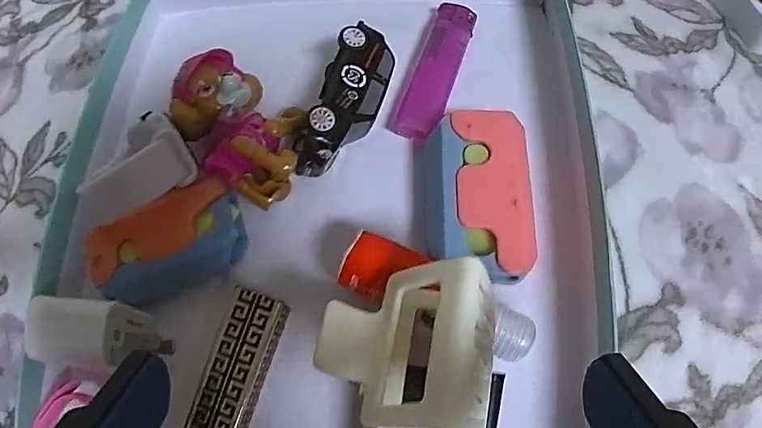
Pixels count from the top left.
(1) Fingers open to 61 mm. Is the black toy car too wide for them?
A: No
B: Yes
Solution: A
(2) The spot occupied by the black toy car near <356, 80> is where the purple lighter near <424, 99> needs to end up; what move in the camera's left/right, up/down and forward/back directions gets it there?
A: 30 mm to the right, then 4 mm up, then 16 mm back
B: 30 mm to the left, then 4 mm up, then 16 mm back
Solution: B
